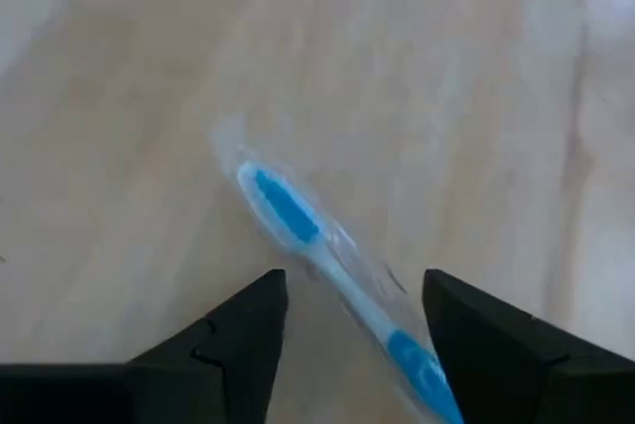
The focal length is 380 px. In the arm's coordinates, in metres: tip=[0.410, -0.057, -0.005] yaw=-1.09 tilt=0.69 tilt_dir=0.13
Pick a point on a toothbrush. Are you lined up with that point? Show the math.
Toothbrush: pixel (291, 219)
Spot straight below the gripper: (348, 282)
Error right in the picture ≈ -0.018 m
Error up in the picture ≈ 0.017 m
Picture right, in the arm's axes = (cos(yaw), sin(yaw)) = (cos(-1.09), sin(-1.09)) = (0.462, -0.887)
Picture up, in the arm's axes = (-sin(yaw), cos(yaw)) = (0.887, 0.462)
Move = error right * picture right + error up * picture up = -0.018 * (0.462, -0.887) + 0.017 * (0.887, 0.462) = (0.007, 0.024) m
Goal = tip + move = (0.410, -0.057) + (0.007, 0.024) = (0.417, -0.033) m
Distance to move = sqrt(0.007^2 + 0.024^2) = 0.025 m
Lined up (within 0.02 m)? 0.025 >= 0.02, so no
